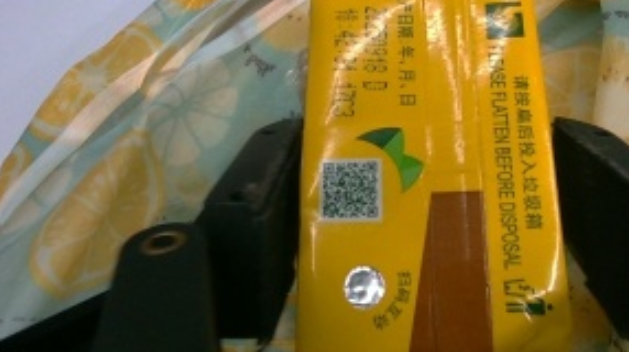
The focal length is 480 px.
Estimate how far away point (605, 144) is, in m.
0.084
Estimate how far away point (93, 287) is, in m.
0.143
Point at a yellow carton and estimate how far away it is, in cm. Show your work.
Location: (434, 289)
Endpoints: (301, 176), (552, 173)
Span in the image = √((552 − 301)² + (176 − 173)²) = 251 px
Physical span ≈ 3.4 cm
Depth = focal length × physical span / span in the image = 480 × 3.4 / 251 = 6.5 cm
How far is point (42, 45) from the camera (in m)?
0.217
